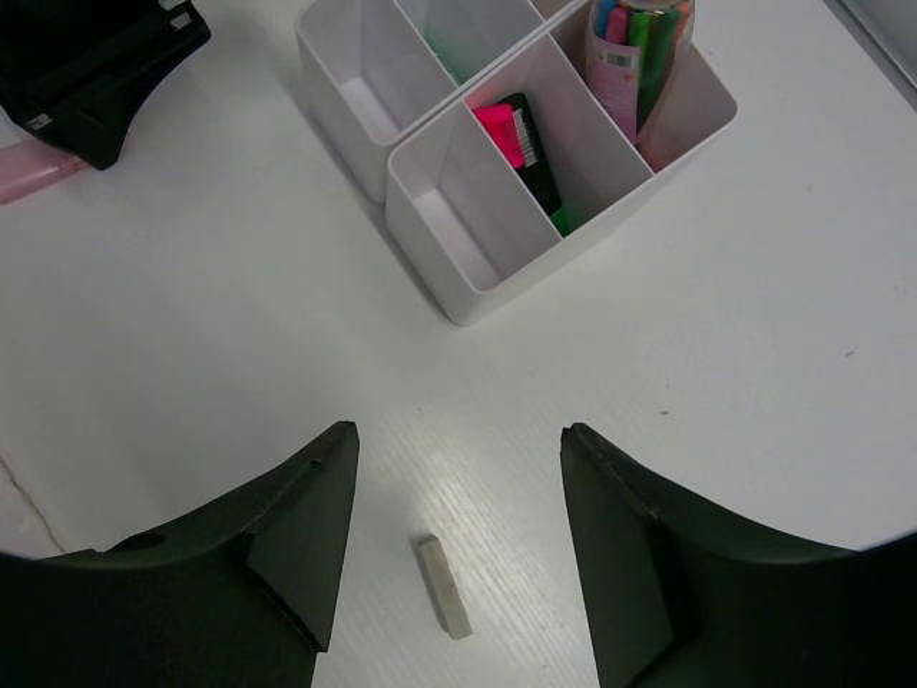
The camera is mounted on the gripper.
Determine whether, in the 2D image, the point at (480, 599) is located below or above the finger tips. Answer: below
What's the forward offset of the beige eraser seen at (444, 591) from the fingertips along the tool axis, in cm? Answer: 2.5
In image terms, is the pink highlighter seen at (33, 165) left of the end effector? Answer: yes
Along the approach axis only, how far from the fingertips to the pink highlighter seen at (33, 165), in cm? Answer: 22.1
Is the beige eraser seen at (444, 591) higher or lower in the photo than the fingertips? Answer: lower
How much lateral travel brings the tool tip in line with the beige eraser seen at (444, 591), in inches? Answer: left 0.4
